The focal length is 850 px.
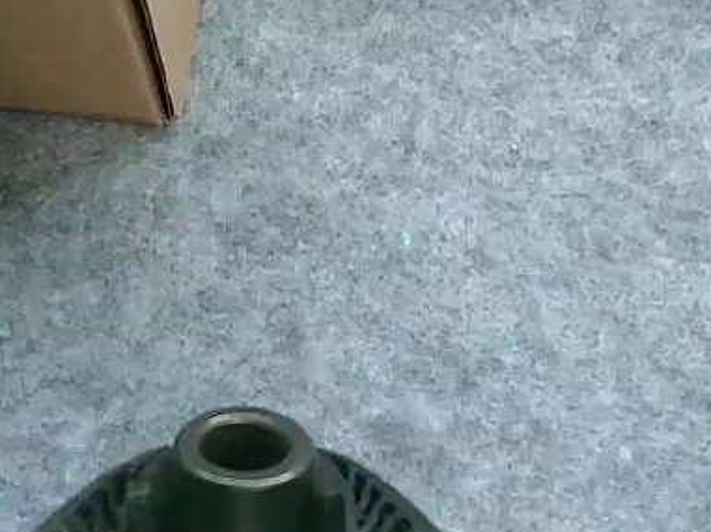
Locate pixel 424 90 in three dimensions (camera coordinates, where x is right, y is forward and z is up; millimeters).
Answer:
(16, 197, 40)

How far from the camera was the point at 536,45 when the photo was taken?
20.2 cm

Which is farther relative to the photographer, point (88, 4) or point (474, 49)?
point (474, 49)

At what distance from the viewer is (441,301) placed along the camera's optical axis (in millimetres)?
178

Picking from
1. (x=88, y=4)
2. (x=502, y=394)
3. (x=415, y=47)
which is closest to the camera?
(x=88, y=4)

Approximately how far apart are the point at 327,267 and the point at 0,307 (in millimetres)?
68

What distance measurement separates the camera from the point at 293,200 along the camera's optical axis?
7.30 inches

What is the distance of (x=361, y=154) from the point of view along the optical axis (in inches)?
7.50

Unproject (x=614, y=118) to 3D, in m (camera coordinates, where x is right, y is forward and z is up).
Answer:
(0.058, 0.196, 0.033)

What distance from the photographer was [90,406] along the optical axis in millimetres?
167

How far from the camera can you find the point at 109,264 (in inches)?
7.01

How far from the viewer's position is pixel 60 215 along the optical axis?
182mm

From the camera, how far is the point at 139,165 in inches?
7.36

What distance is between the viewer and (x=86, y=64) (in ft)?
0.553

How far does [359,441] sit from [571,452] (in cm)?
4.2

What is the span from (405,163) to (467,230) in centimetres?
2.0

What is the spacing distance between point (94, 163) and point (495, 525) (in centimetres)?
11.4

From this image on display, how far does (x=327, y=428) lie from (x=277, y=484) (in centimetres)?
6.2

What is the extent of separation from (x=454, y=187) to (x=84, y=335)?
3.33 inches

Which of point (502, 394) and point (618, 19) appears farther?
point (618, 19)

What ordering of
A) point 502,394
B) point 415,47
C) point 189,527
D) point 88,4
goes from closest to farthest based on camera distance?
point 189,527 < point 88,4 < point 502,394 < point 415,47

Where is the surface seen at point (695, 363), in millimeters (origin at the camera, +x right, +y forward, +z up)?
(69, 177, -20)

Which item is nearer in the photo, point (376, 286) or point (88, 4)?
point (88, 4)
